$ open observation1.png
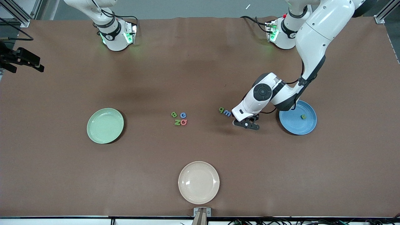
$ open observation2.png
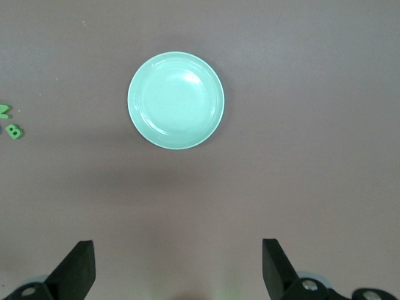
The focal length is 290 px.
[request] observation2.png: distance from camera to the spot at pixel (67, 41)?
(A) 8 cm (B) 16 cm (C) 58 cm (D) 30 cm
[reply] C
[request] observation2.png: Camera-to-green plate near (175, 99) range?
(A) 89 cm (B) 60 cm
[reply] B
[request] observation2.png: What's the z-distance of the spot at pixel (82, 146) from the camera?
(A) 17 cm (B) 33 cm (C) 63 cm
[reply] C
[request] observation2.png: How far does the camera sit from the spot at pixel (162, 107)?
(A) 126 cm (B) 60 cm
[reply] B
